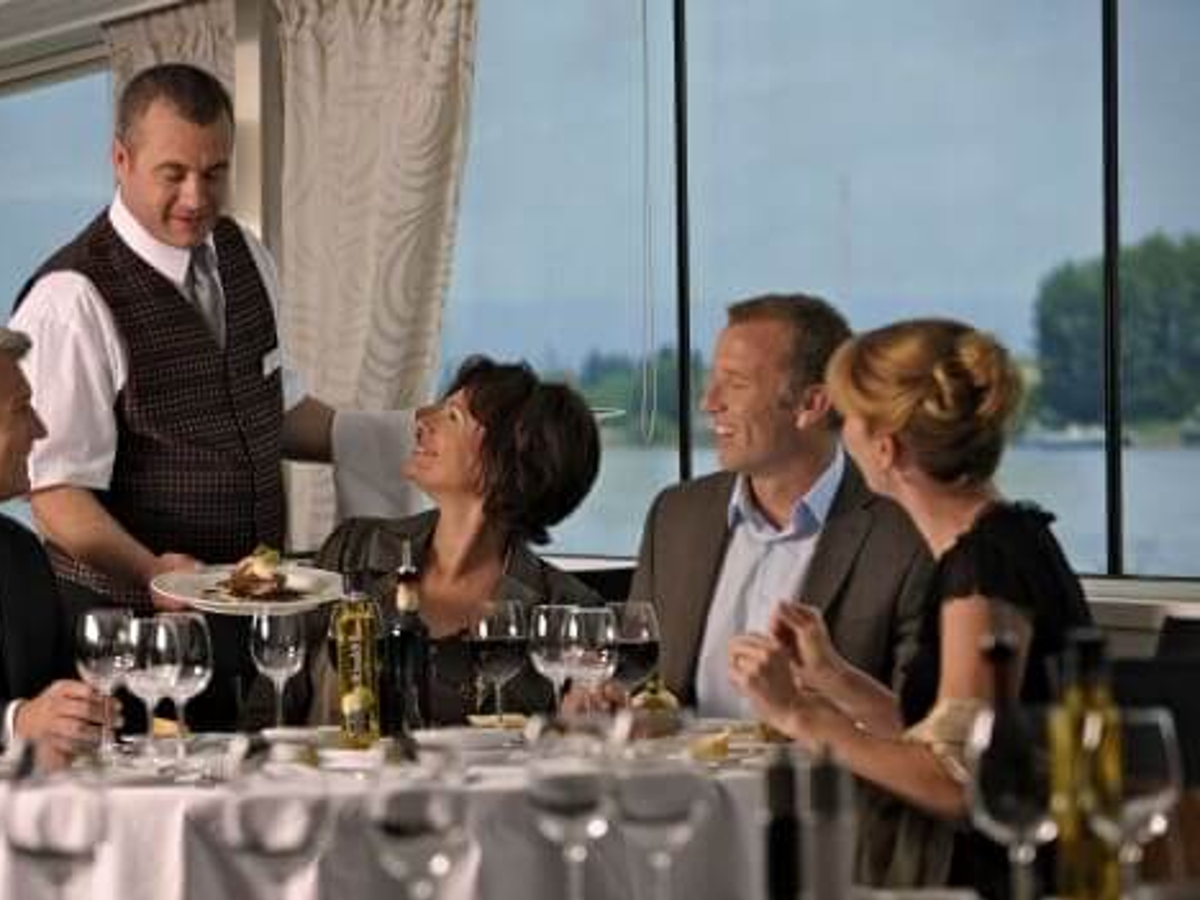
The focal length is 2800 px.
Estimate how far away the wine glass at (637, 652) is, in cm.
432.8
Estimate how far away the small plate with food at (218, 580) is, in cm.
491.0
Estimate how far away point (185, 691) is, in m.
4.133
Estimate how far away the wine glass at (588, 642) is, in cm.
432.0
